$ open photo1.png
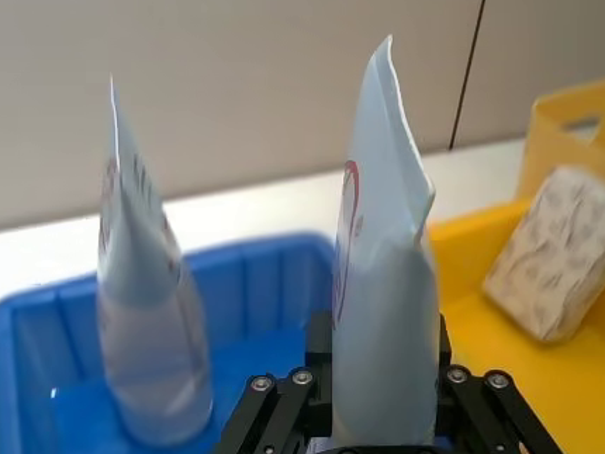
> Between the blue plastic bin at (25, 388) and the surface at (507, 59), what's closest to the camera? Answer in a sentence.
Between the blue plastic bin at (25, 388) and the surface at (507, 59), the one that comes first in depth is the blue plastic bin at (25, 388).
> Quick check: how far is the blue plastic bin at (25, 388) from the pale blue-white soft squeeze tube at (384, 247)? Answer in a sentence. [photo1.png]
The blue plastic bin at (25, 388) and the pale blue-white soft squeeze tube at (384, 247) sit about 8.2 inches from each other.
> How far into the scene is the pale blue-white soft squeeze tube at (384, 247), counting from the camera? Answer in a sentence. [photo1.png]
The range from the camera to the pale blue-white soft squeeze tube at (384, 247) is 4.4 inches.
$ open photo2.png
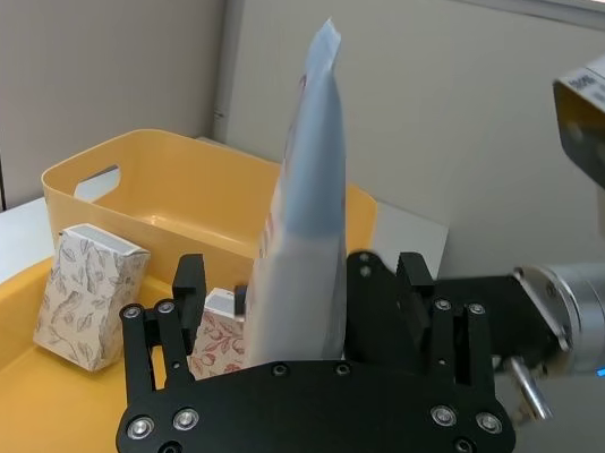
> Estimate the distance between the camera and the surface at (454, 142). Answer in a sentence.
Relative to the camera, the surface at (454, 142) sits at a depth of 26.1 inches.
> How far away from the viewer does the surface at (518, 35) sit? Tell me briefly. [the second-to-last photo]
The surface at (518, 35) is at a depth of 19.8 inches.
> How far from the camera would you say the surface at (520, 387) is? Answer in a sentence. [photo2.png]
By my estimate, the surface at (520, 387) is 8.2 inches from the camera.
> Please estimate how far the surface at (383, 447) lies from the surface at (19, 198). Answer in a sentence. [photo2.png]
distance from the surface at (383, 447) to the surface at (19, 198) is roughly 21.0 inches
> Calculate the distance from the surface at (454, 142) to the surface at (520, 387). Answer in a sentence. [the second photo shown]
The segment joining the surface at (454, 142) and the surface at (520, 387) has a length of 20.1 inches.
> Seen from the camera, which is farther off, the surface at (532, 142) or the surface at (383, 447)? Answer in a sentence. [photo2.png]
Comparing the surface at (383, 447) and the surface at (532, 142), the more distant object is the surface at (532, 142).
